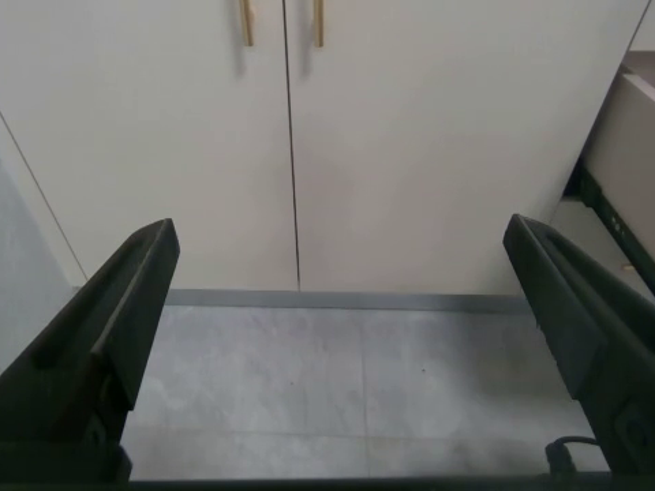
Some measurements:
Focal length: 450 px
i need the depth for the cabinet doors near (285, 123)
Tell me briefly. Answer: Somewhere near 617 mm.
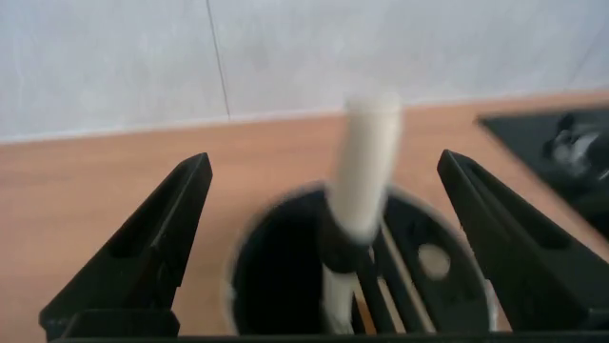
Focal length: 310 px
i need the depth for the holder near (285, 257)
Tell me briefly. Answer: Somewhere near 187 mm.
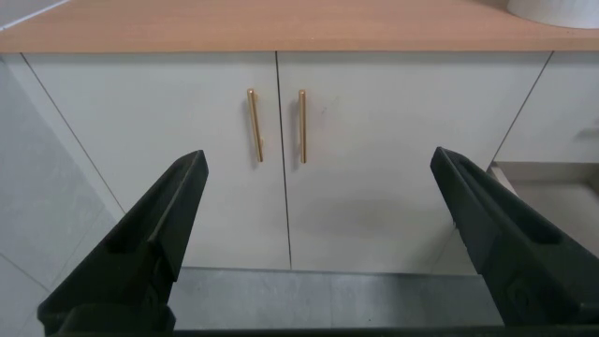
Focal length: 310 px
i need the depth for the cabinet doors near (374, 140)
Tell me briefly. Answer: Somewhere near 570 mm.
